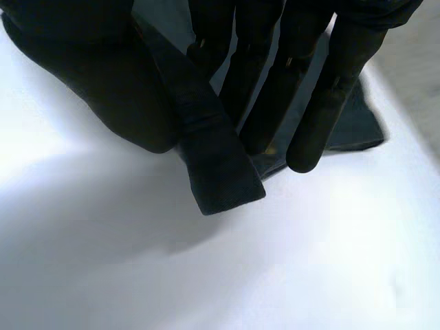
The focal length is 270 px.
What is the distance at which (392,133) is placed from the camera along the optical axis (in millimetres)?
454

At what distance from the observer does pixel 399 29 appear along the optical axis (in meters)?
0.528
